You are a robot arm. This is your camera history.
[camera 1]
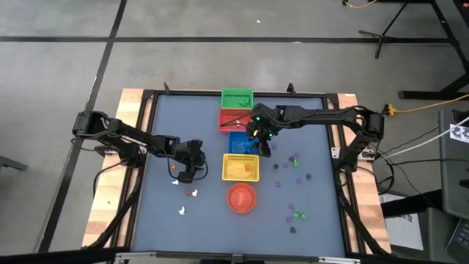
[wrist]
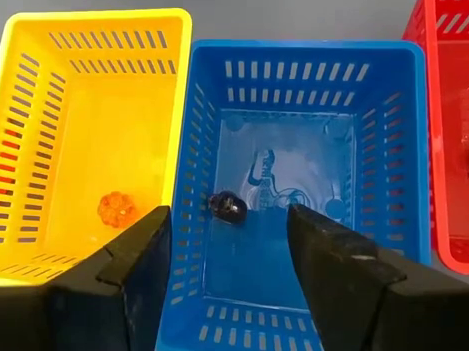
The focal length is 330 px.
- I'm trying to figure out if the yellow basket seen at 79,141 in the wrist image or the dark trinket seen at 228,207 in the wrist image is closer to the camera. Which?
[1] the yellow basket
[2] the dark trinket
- 2
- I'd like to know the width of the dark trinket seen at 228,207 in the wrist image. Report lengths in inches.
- 0.6 inches
